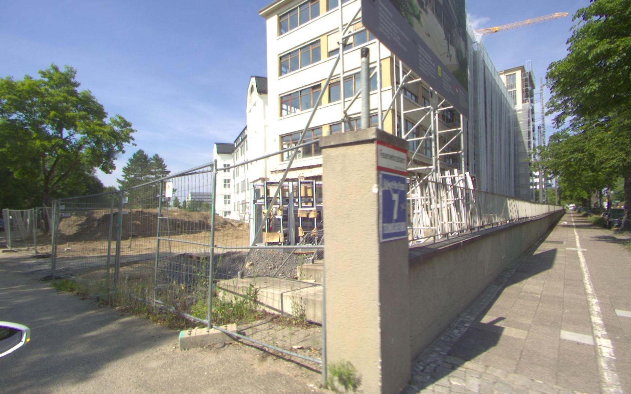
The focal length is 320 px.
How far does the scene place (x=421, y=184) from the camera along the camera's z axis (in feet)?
11.9

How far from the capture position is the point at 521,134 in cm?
6380

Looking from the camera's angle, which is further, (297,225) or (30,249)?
(30,249)

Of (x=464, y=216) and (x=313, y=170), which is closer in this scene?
(x=464, y=216)

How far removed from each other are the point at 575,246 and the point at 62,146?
2829 cm

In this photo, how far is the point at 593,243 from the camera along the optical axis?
1358 centimetres

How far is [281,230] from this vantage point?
10441 millimetres

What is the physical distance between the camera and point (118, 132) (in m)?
24.2

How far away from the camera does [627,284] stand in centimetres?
619

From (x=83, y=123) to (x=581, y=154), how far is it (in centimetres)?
3113

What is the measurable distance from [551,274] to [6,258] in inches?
703

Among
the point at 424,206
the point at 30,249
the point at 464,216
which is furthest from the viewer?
the point at 30,249

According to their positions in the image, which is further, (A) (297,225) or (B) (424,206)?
(A) (297,225)

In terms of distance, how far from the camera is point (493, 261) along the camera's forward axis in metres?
6.11

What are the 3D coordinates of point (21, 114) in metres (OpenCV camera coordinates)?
(-20.97, -6.05, 23.01)

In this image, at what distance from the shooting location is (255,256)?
8.42 meters

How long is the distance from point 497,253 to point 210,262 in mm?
7470

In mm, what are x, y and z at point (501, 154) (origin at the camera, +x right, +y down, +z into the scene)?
(29354, -7315, 51027)

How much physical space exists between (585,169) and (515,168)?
46.8 m

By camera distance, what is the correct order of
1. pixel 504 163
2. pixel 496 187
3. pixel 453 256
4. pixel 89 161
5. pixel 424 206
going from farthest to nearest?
pixel 504 163 → pixel 496 187 → pixel 89 161 → pixel 453 256 → pixel 424 206

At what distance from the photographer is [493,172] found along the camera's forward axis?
45816mm

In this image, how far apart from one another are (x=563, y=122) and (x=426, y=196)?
2398cm

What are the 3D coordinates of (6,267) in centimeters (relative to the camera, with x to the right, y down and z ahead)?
(-990, 199, 1034)
